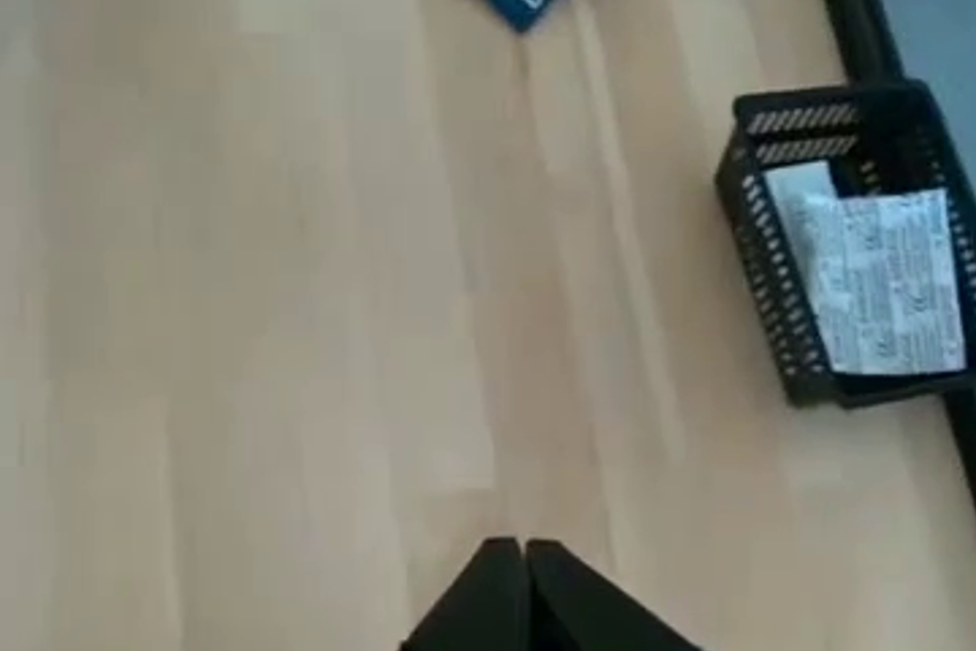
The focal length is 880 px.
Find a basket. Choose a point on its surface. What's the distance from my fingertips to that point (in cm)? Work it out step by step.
Where the fingertips would meet: at (531, 580), depth ≈ 10.9 cm
Basket: at (868, 126), depth ≈ 44.7 cm
Ahead = object depth - fingertip depth = 44.7 - 10.9 = 33.8 cm
Right of the fingertips ≈ 20.5 cm
Down from the fingertips ≈ -17.3 cm
Distance = √(ahead² + right² + down²) = √(33.8² + 20.5² + (-17.3)²) = 43.2 cm
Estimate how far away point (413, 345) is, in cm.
40.2
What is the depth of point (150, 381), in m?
0.38
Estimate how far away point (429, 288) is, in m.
0.41
